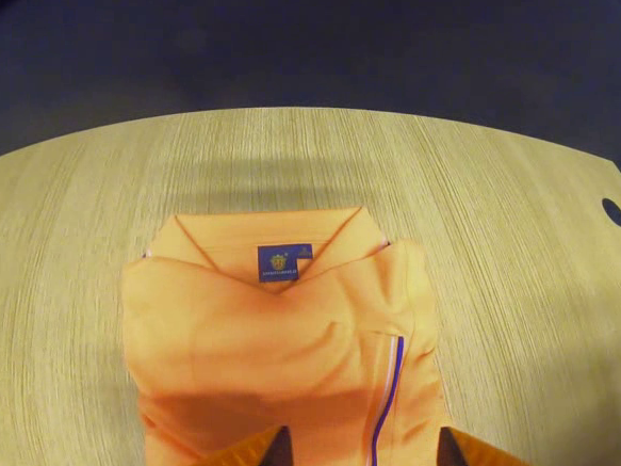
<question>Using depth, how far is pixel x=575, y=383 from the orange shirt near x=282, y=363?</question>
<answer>24.5 cm</answer>
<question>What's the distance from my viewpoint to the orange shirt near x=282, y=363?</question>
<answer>19.0 cm</answer>
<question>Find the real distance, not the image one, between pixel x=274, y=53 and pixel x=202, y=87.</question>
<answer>8.3 cm</answer>
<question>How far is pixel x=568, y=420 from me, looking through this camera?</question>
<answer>17.5 cm</answer>
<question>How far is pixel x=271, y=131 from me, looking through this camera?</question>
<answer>34.0 cm</answer>
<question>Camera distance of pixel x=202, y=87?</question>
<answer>31.7 cm</answer>
